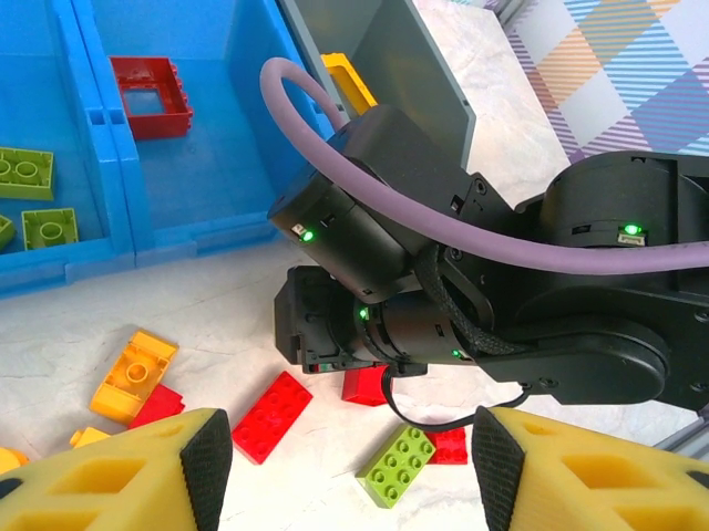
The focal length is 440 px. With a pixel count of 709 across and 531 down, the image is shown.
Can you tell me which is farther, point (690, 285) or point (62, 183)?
point (62, 183)

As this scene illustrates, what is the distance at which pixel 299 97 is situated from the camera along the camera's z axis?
348 mm

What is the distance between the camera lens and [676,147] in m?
0.60

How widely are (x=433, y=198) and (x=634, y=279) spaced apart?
69mm

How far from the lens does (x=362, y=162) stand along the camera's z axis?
0.14 metres

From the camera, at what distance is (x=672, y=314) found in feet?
0.40

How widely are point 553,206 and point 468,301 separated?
0.155ft

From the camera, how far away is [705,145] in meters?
0.58

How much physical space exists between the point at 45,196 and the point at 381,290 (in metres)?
0.28

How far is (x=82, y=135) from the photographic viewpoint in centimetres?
32.2

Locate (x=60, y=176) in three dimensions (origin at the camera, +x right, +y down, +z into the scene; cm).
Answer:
(-22.9, -7.2, 34.2)

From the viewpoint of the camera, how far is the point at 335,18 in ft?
1.51

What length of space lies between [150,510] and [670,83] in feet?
2.55

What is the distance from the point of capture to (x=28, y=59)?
1.209ft

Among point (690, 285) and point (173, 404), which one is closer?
point (690, 285)

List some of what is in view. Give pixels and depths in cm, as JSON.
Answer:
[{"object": "red rectangular plastic brick", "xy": [271, 416], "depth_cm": 32.2}]

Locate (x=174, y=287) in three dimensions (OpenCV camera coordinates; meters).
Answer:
(-0.140, 0.016, 0.350)

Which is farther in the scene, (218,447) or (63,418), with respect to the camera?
(63,418)
